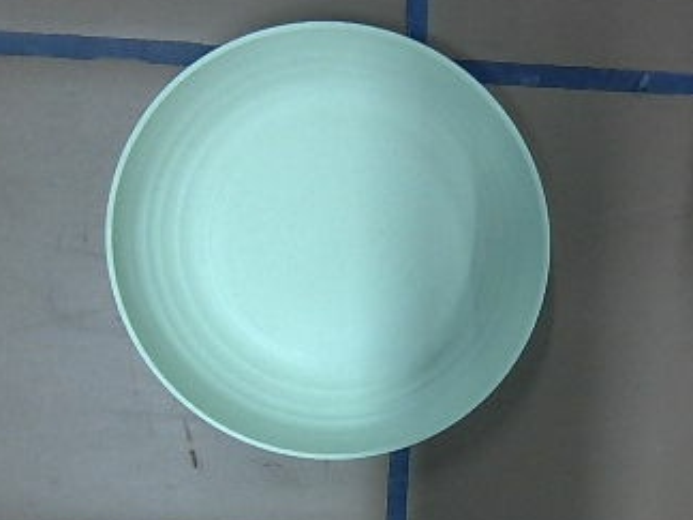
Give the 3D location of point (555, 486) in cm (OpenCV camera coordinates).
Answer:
(10.8, 11.8, 50.0)

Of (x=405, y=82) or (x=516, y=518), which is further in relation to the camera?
(x=516, y=518)

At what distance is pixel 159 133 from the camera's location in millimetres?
460

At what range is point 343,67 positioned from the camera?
46.2 cm

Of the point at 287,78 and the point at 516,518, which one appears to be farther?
the point at 516,518

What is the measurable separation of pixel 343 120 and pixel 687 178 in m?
0.167

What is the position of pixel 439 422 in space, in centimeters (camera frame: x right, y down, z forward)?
(4.5, 7.9, 47.8)

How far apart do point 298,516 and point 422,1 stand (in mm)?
261

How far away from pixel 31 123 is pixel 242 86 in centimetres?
9.9

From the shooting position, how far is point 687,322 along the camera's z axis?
0.483m

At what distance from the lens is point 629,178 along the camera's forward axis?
472mm

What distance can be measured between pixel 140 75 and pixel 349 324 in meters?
0.149

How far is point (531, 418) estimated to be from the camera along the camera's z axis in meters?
0.494

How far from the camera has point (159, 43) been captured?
0.469 m

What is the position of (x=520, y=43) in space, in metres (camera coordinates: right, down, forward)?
(0.081, -0.099, 0.463)

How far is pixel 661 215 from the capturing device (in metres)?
0.474

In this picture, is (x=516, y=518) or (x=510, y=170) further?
(x=516, y=518)

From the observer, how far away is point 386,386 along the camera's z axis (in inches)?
19.21

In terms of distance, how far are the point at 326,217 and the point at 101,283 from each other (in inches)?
4.42

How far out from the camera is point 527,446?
49.6cm

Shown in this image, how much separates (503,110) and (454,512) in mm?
205
